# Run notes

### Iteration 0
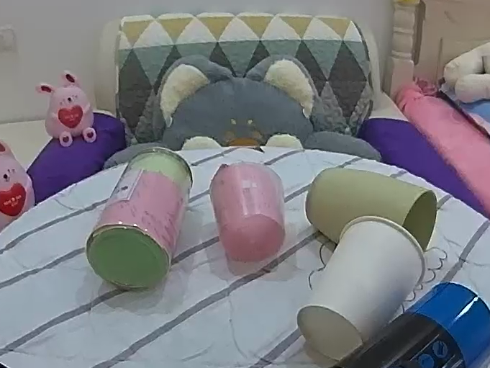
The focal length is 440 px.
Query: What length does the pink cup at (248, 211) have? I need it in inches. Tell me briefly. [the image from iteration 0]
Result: About 3.5 inches, I think.
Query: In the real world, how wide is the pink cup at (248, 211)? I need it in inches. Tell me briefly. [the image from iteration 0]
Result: 2.2 inches, roughly.

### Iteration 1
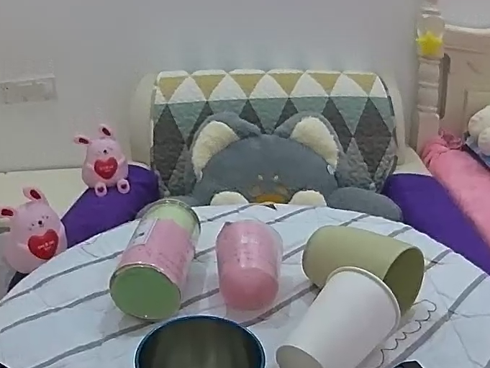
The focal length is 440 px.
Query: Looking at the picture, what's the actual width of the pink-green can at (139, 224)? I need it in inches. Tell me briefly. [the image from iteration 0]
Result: About 2.5 inches, judging by the image.
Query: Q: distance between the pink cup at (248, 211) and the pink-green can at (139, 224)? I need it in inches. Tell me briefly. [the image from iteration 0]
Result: Around 3.4 inches.
